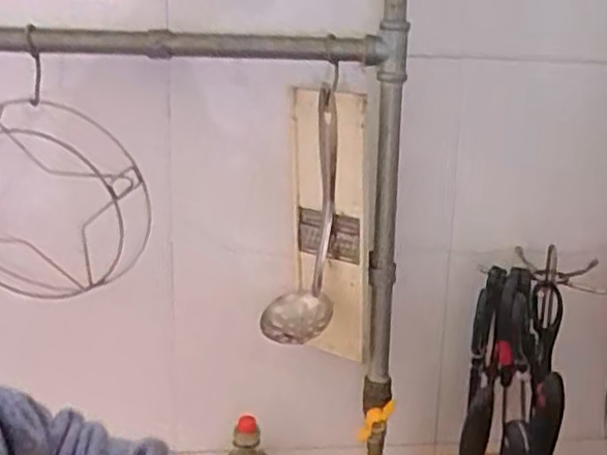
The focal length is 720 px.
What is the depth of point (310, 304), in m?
0.661
